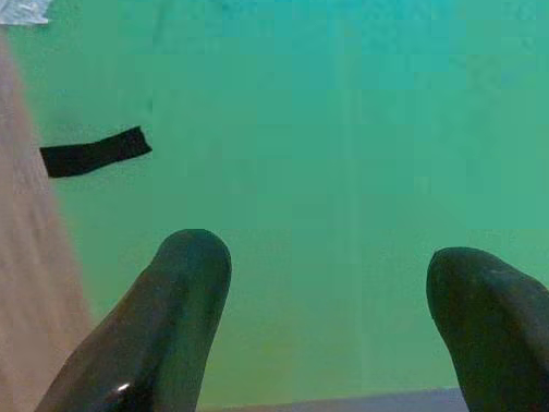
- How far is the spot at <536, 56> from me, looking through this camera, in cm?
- ~23.2 cm.
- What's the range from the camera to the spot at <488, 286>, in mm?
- ~75 mm.
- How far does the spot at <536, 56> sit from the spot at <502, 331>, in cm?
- ~21.9 cm.
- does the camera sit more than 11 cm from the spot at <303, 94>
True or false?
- True.
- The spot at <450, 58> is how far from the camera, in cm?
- ~23.4 cm.
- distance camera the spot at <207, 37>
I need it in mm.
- ~235 mm.
